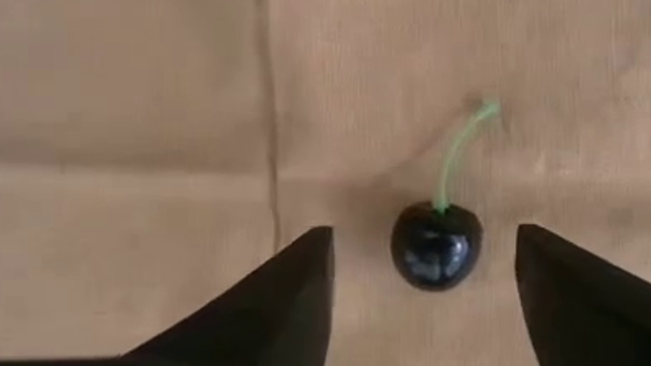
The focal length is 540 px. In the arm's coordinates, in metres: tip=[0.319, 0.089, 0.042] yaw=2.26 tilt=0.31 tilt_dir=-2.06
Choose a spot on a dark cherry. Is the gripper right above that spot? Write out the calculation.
Dark cherry: pixel (434, 246)
Going straight down, the gripper lands at: (437, 214)
Offset right in the image ≈ -0.001 m
Offset up in the image ≈ -0.009 m
Image right, in the arm's axes = (cos(yaw), sin(yaw)) = (cos(2.26), sin(2.26)) = (-0.636, 0.772)
Image up, in the arm's axes = (-sin(yaw), cos(yaw)) = (-0.772, -0.636)
Move = offset right · image right + offset up · image up = -0.001 · (-0.636, 0.772) + (-0.009) · (-0.772, -0.636) = (0.008, 0.005) m
New position = tip + move = (0.319, 0.089) + (0.008, 0.005) = (0.327, 0.094) m
Length of the move = √(0.008² + 0.005²) = 0.009 m
Lined up (within 0.02 m)? 0.009 < 0.02, so yes
